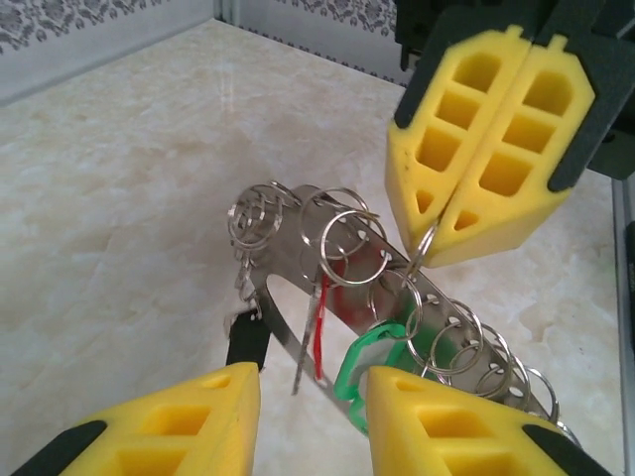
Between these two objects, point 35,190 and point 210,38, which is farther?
point 210,38

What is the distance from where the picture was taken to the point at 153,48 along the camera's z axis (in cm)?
61.5

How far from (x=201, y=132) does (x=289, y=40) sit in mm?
395

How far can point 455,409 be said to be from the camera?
71 mm

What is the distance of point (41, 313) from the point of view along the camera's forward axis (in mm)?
299

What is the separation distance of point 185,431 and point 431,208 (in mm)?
80

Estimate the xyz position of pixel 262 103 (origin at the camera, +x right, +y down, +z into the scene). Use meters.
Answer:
(-0.068, -0.192, 0.543)

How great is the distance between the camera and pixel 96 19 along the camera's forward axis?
22.16 inches

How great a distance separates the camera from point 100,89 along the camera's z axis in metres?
0.516

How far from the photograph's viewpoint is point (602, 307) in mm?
374

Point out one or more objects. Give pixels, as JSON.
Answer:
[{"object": "green key", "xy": [349, 375]}]

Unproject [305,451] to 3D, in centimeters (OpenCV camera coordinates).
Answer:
(-0.4, 14.0, 25.8)

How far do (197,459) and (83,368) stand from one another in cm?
27.1

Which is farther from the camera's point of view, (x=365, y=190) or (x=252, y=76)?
(x=252, y=76)

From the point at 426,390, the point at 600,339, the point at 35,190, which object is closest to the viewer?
the point at 426,390

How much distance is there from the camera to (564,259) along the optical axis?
0.412 m

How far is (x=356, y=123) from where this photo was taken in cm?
54.0

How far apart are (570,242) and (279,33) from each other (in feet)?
2.087
